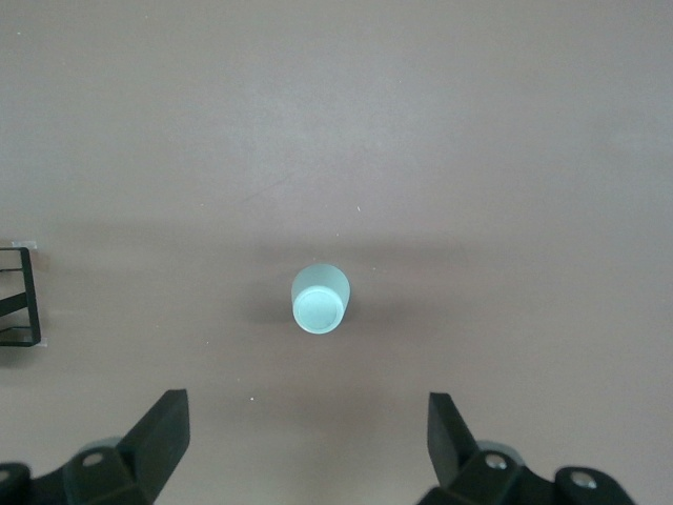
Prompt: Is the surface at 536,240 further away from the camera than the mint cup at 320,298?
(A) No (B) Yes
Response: (B) Yes

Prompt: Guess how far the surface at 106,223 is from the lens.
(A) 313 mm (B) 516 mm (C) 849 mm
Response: (B) 516 mm

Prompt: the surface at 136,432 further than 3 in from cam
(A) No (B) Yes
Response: (B) Yes

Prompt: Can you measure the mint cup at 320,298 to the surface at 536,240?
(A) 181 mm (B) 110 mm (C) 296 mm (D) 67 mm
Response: (C) 296 mm

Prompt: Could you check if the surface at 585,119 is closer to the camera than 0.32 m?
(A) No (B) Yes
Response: (A) No

